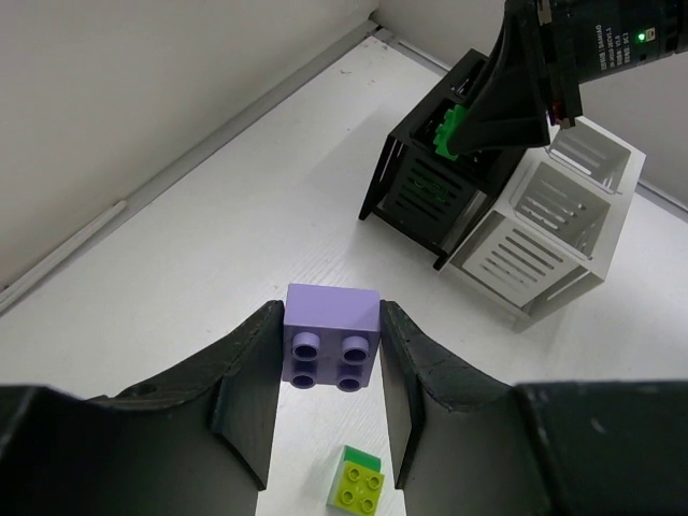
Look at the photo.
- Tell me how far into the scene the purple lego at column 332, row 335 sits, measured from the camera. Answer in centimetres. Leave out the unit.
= 13
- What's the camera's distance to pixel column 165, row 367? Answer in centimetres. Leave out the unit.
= 36
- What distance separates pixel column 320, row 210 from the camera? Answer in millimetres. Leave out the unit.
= 478
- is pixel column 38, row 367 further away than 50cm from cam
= Nope
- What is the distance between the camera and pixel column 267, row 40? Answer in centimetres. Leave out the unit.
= 51
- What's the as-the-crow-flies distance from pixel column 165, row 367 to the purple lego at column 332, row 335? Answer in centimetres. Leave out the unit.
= 29
